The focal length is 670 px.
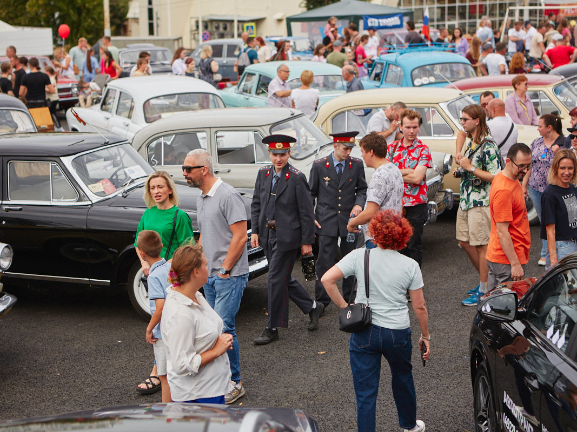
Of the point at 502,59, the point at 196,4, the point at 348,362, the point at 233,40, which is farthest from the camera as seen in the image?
the point at 196,4

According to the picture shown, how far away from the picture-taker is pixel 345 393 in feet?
17.4

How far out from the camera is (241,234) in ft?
17.4

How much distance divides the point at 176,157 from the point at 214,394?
18.9 ft

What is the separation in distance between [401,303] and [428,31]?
23155mm

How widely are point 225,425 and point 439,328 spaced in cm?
406

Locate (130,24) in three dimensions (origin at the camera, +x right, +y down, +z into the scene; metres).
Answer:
(-15.00, -18.15, 64.12)

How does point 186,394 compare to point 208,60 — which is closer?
point 186,394

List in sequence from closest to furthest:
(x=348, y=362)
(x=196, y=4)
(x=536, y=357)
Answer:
(x=536, y=357) → (x=348, y=362) → (x=196, y=4)

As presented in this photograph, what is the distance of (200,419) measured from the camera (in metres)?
2.83

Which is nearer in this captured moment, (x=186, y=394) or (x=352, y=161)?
(x=186, y=394)

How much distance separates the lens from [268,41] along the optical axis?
3167 cm

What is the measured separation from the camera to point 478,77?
1189 cm

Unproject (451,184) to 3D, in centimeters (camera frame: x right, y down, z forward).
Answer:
(237, -46, 978)

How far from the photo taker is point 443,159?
9155 millimetres

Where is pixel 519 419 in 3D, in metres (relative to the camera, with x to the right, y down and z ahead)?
(1.14, 1.00, 3.31)

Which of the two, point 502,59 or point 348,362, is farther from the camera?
point 502,59

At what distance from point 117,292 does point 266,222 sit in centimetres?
238

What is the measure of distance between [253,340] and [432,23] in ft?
126

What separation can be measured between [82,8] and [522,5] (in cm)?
2617

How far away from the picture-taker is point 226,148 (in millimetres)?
8928

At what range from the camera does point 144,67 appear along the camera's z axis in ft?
52.1

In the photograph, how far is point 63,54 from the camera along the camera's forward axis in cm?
2304
